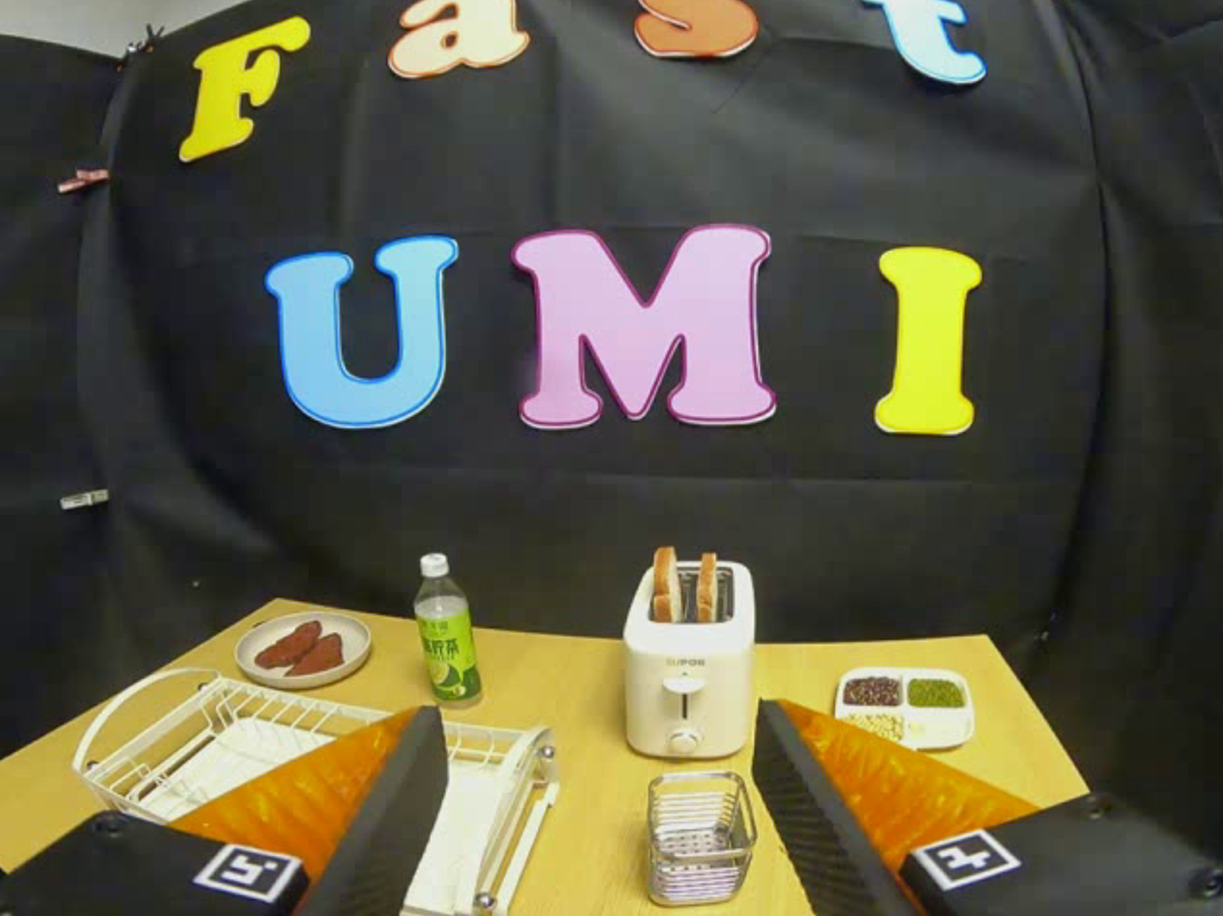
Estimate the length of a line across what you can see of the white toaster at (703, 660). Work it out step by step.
Actual size: about 11.3 cm
Edge pixels: (627, 660), (753, 660)
Size in the image = 753 - 627 = 126 px
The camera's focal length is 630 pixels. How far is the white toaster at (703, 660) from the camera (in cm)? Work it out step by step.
Depth = focal length * actual size / size in the image = 630 * 11.3 / 126 = 56.5 cm
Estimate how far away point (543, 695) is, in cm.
70.4
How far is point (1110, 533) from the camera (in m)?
0.76
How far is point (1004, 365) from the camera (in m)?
0.78
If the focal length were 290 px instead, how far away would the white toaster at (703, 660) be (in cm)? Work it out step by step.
Depth = focal length * actual size / size in the image = 290 * 11.3 / 126 = 26.0 cm
